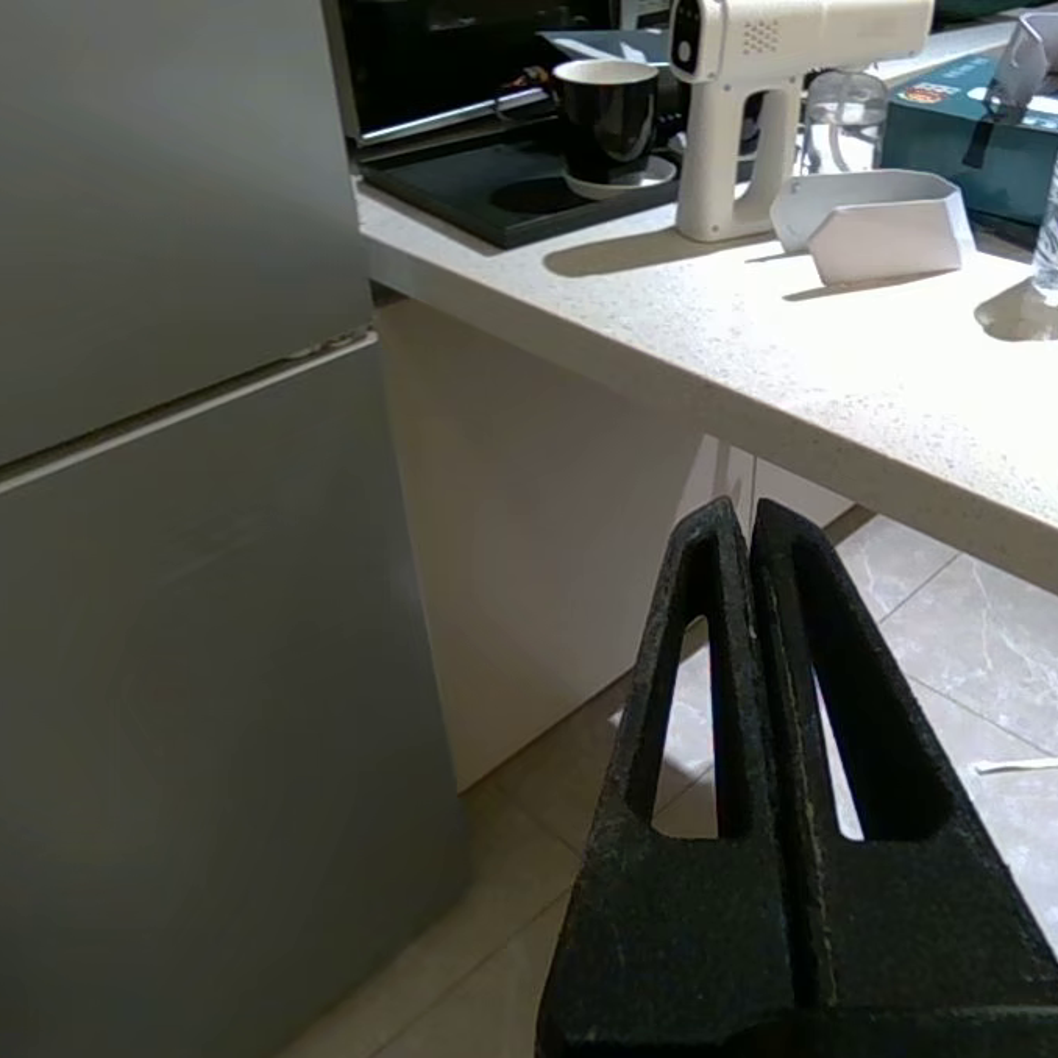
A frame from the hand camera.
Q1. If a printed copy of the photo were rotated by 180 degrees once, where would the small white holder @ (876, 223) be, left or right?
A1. left

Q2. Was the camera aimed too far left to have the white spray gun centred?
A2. yes

